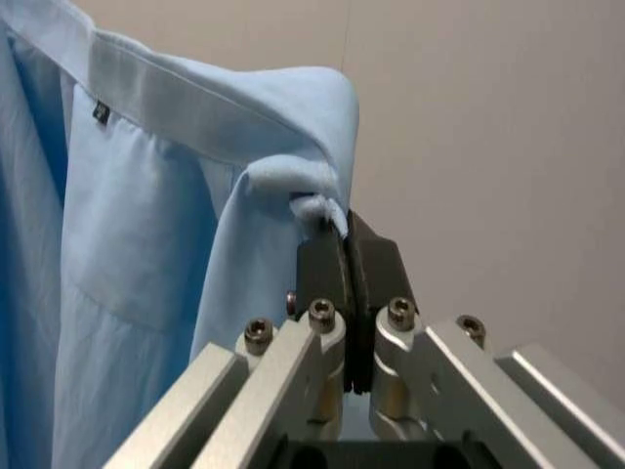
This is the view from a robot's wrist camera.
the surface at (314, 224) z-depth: 141 mm
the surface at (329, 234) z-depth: 137 mm
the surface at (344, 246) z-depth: 134 mm
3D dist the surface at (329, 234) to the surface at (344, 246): 8 mm
